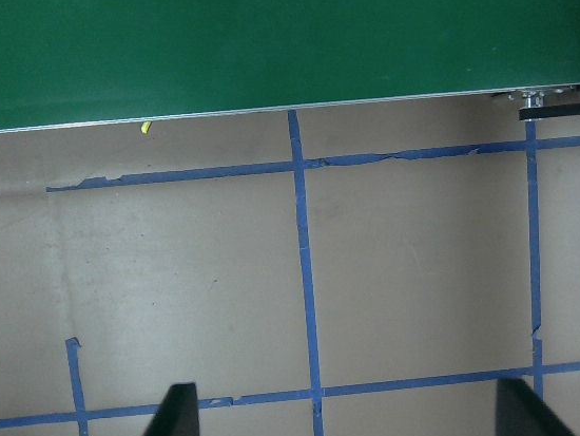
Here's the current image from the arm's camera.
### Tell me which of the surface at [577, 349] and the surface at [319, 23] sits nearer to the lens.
surface at [319, 23]

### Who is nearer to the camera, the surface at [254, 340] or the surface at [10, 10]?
surface at [10, 10]

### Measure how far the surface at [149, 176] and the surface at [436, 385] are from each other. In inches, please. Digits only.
14.7

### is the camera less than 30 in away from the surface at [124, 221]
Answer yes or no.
yes

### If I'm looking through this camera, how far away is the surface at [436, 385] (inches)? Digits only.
20.5

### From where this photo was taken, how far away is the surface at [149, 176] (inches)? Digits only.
19.5

